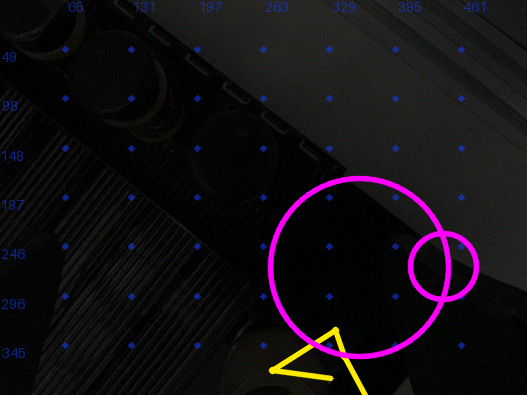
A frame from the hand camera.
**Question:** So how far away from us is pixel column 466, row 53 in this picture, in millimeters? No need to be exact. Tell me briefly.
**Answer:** Looks like 362 millimetres.

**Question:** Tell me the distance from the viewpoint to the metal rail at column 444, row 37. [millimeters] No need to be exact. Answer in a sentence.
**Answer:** That's 364 millimetres.

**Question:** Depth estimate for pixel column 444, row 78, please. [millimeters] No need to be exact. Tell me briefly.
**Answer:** Roughly 360 millimetres.

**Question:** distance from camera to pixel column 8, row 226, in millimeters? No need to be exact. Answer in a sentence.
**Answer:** The camera is 338 millimetres from pixel column 8, row 226.

